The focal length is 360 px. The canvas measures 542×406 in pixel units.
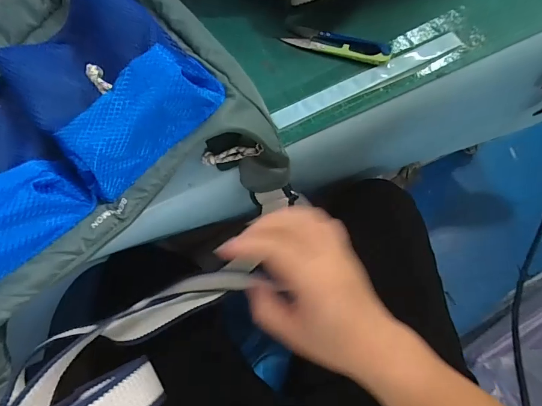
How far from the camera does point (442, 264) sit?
1150 millimetres

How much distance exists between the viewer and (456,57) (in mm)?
368

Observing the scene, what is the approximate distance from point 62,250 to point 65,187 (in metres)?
0.049

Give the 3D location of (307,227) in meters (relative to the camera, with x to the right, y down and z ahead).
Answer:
(0.027, 0.018, 0.268)

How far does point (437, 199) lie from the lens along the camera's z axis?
112.7 centimetres

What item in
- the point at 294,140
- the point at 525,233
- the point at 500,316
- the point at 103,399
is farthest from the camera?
the point at 525,233

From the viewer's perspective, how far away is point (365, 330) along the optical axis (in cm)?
25.2

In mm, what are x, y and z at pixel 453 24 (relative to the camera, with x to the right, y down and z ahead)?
(192, -187, 375)

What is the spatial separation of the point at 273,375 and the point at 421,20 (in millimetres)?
505

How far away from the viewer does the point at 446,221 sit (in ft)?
3.673

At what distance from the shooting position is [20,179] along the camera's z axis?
267 mm

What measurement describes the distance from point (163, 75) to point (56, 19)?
0.601 feet

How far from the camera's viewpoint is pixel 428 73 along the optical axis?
0.360 meters

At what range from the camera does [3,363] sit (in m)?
0.289

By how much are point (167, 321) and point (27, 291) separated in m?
0.164

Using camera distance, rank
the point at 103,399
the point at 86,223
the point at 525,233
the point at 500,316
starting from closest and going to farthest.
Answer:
1. the point at 103,399
2. the point at 86,223
3. the point at 500,316
4. the point at 525,233

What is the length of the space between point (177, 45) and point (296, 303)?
0.237 meters

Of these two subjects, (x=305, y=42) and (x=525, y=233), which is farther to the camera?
(x=525, y=233)

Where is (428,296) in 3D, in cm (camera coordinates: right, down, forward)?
(21.0, 12.4, 47.6)

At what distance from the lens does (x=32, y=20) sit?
345 millimetres

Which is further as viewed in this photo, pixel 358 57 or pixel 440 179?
pixel 440 179

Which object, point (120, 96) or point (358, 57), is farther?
point (358, 57)

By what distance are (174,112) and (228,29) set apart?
16.8cm
